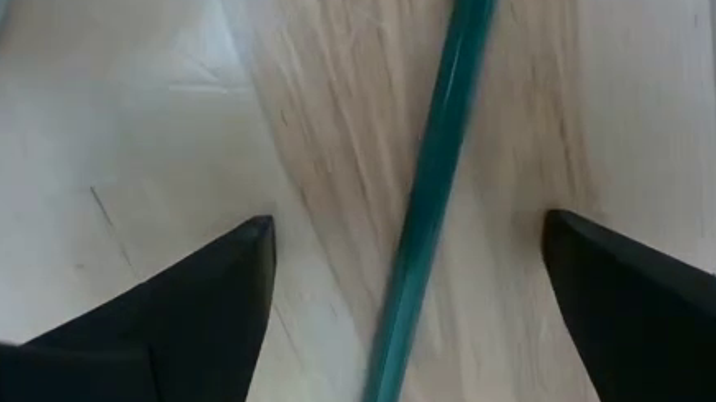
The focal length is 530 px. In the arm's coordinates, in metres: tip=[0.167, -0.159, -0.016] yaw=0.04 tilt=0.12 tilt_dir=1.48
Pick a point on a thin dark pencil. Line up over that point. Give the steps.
Thin dark pencil: at (460, 105)
Spot straight below the gripper: (407, 237)
Error right in the picture ≈ 0.009 m
Error up in the picture ≈ 0.028 m
Picture right, in the arm's axes = (cos(yaw), sin(yaw)) = (cos(0.04), sin(0.04)) = (0.999, 0.040)
Picture up, in the arm's axes = (-sin(yaw), cos(yaw)) = (-0.040, 0.999)
Move = error right × picture right + error up × picture up = 0.009 × (0.999, 0.040) + 0.028 × (-0.040, 0.999) = (0.008, 0.028) m
New position = tip + move = (0.167, -0.159) + (0.008, 0.028) = (0.175, -0.131) m
Length of the move = √(0.008² + 0.028²) = 0.029 m
Lined up already (within 0.02 m)? 0.029 ≥ 0.02, so no
